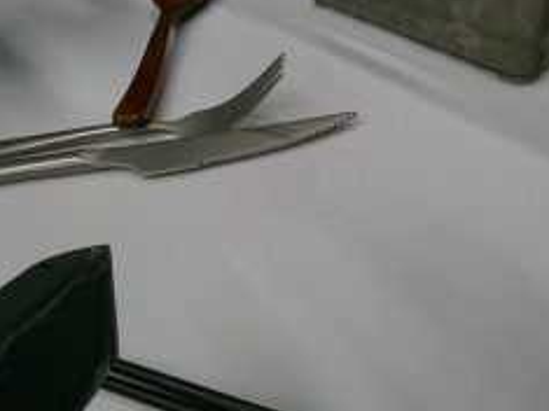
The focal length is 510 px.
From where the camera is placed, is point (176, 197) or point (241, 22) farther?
point (241, 22)

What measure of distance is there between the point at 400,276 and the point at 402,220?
2.4cm

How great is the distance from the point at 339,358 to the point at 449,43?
163 millimetres

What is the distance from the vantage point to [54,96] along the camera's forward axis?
0.973 ft

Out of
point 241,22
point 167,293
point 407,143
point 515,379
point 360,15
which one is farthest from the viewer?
point 241,22

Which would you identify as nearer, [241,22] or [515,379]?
[515,379]

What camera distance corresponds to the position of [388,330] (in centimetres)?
15.3

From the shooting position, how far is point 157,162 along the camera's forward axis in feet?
0.750

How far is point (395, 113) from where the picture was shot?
223mm

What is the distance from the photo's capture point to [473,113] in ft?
0.696

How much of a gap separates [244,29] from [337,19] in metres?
0.056

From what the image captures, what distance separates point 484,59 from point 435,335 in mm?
138

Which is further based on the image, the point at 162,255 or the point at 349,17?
the point at 349,17

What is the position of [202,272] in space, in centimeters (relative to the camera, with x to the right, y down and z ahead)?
(-2.6, 2.4, 18.6)

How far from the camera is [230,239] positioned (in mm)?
194

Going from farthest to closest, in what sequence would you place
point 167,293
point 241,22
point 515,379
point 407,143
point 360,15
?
point 241,22 → point 360,15 → point 407,143 → point 167,293 → point 515,379

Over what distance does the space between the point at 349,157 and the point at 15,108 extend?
20.0 cm

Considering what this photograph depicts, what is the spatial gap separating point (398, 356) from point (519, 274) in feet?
0.157

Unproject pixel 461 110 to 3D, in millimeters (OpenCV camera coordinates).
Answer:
(80, -41, 215)

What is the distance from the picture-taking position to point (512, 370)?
136mm

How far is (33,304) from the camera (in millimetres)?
66

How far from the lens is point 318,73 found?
0.257 m

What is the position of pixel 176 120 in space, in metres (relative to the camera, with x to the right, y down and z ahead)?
(-0.047, -0.041, 0.250)
